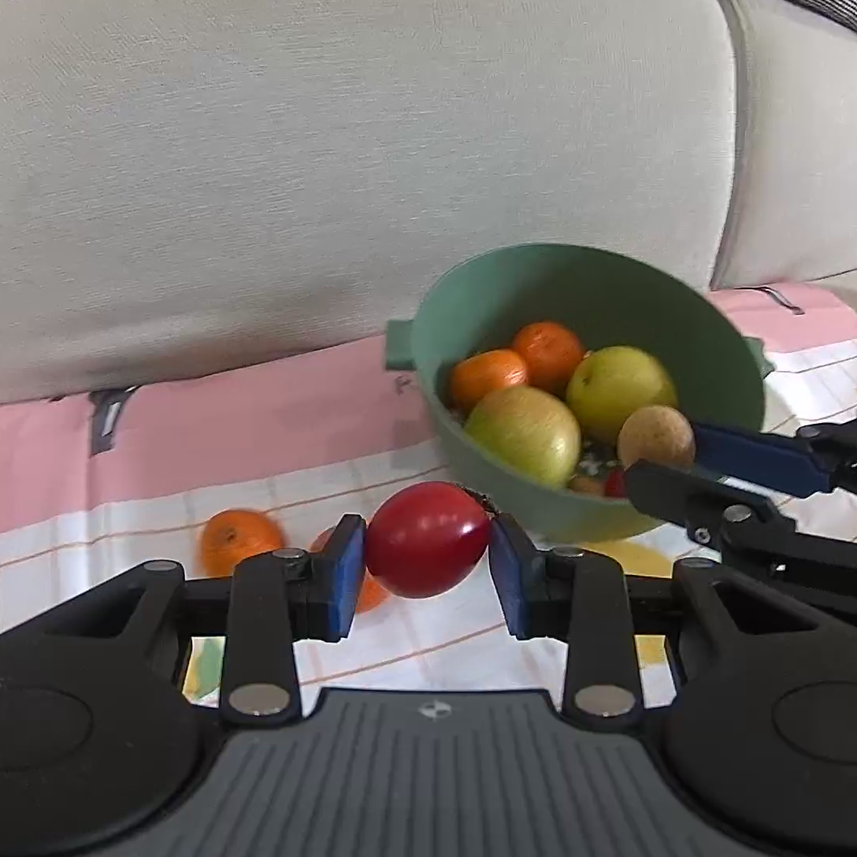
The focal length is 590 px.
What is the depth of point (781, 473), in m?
0.165
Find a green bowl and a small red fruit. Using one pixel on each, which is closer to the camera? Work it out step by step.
Green bowl: at (608, 298), depth: about 38.1 cm
Small red fruit: at (428, 536), depth: about 14.0 cm
Depths: 14.0 < 38.1
Closer to the camera: small red fruit
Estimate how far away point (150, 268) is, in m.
0.352
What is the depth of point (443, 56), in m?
0.353
